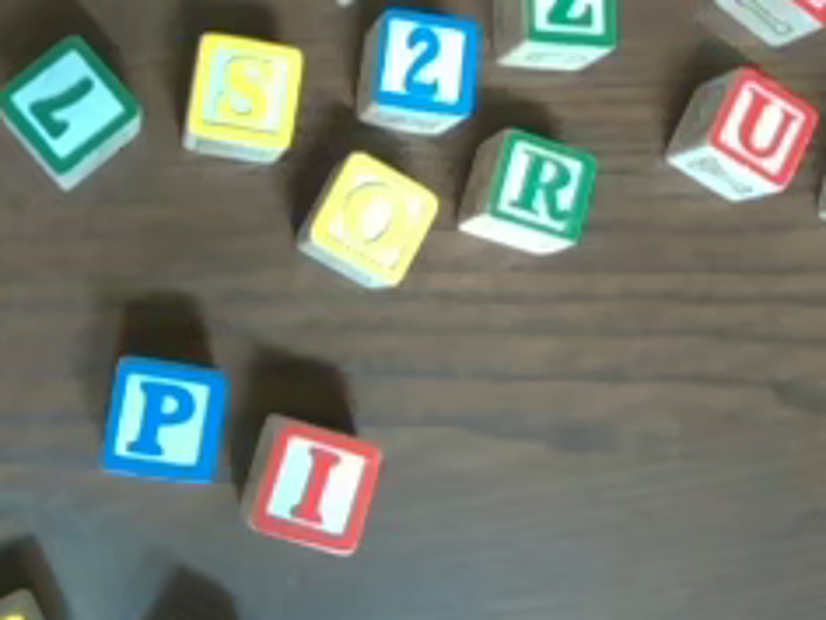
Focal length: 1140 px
Query: depth from camera for the blue block at (169, 394)
Measure in centimetres.
Result: 31.1
Query: Let's figure out how wide the blue block at (169, 394) is. Measure in centimetres.
Result: 3.1
